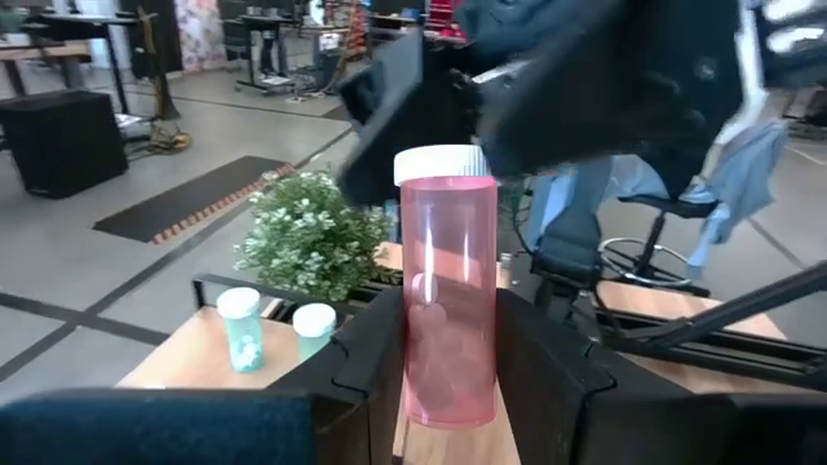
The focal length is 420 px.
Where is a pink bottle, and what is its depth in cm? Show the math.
Pixel: (441, 172)
Endpoints: (444, 146), (455, 428)
Size in the image = √((455 − 444)² + (428 − 146)²) = 282 px
Real size ≈ 6.4 cm
Distance = focal length × real size / size in the image = 420 × 6.4 / 282 = 9.5 cm
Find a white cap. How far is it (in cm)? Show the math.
Pixel: (314, 317)
Endpoints: (292, 320), (335, 320)
Size in the image = 335 − 292 = 43 px
Real size ≈ 2.9 cm
Distance = focal length × real size / size in the image = 420 × 2.9 / 43 = 28.3 cm
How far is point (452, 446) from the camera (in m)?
0.434
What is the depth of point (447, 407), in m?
0.095
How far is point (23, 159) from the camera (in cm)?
249.6
